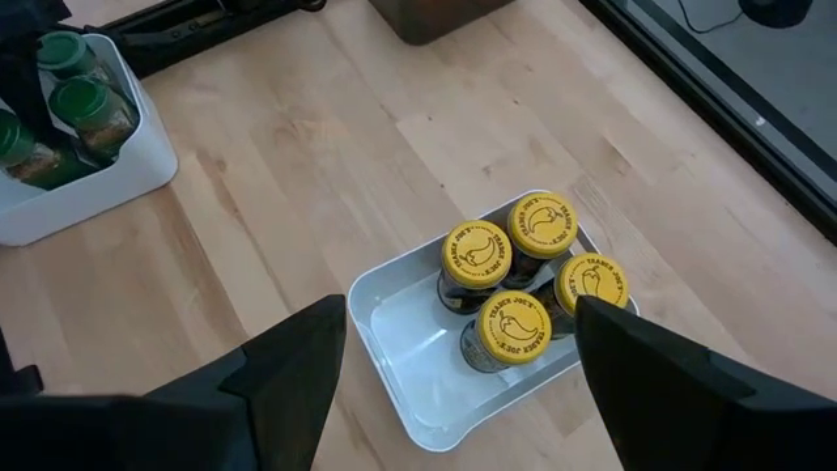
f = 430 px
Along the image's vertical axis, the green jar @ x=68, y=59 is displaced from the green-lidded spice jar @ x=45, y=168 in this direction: up.
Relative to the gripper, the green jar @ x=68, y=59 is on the left.
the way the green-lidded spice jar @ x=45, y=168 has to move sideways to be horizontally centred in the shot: right.
